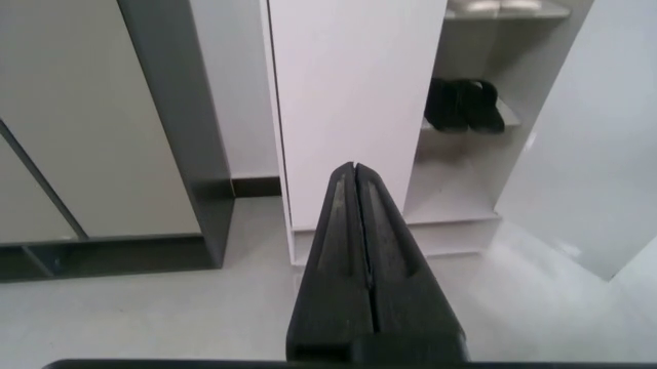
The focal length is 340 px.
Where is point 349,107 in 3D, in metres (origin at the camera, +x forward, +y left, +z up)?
(0.574, -0.037, 0.142)

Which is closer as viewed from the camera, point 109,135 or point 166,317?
point 109,135

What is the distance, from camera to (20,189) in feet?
2.042

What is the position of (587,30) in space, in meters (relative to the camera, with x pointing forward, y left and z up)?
(0.536, -0.421, 0.259)

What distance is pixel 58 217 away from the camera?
26.62 inches

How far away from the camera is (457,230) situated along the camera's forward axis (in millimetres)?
825

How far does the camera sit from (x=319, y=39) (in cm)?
50.0

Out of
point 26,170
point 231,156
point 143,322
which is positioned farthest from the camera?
point 231,156

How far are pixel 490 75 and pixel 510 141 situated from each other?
0.186 m

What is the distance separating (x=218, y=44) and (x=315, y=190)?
1.330 ft

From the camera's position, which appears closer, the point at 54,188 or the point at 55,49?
the point at 55,49

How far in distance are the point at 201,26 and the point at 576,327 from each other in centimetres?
108.0

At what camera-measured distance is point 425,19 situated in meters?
0.496

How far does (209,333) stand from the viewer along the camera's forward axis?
0.721m

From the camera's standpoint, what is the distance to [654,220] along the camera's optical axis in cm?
54.5

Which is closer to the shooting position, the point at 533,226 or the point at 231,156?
the point at 533,226

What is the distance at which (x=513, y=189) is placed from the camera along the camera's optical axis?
2.396 ft

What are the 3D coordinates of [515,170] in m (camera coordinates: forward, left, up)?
(0.715, -0.404, 0.041)

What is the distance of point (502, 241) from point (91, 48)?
0.991m

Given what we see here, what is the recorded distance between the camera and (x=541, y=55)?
2.077 feet

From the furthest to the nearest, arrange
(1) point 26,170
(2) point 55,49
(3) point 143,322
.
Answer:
(3) point 143,322, (1) point 26,170, (2) point 55,49

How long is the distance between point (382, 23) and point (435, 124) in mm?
250

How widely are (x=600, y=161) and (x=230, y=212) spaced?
858 millimetres
